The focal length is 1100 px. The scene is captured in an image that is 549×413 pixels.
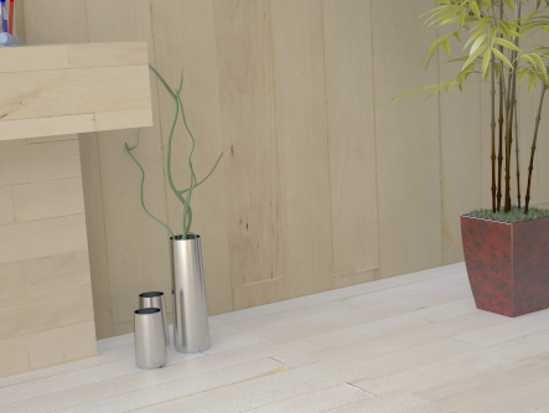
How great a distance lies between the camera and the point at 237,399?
2394 mm

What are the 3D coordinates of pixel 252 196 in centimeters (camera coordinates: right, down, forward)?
(-6, -3, 314)

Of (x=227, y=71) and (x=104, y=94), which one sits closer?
(x=104, y=94)

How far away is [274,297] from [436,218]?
657mm

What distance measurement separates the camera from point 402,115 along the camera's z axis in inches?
134

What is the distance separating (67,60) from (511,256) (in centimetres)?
127

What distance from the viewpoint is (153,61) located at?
2930 millimetres

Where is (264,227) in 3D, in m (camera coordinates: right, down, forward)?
(-0.03, 0.06, 3.18)

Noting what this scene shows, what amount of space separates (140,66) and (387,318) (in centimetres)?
106

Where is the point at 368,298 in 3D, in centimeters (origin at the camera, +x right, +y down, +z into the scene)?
(28, 27, 321)

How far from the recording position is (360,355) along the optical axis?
2.66m

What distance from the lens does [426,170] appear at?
350cm

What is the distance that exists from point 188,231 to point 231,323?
38 centimetres

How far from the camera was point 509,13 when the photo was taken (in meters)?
3.62

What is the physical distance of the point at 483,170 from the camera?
3.63 meters

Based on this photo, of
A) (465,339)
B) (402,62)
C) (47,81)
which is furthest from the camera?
(402,62)

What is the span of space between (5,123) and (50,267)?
59 centimetres

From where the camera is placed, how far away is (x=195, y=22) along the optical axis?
2.99 metres

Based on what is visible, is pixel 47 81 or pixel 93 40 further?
pixel 93 40

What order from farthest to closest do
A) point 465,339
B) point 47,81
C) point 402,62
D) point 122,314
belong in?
point 402,62 > point 122,314 > point 465,339 > point 47,81

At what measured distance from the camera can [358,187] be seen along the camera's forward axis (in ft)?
11.0

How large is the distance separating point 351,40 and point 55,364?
1.29m
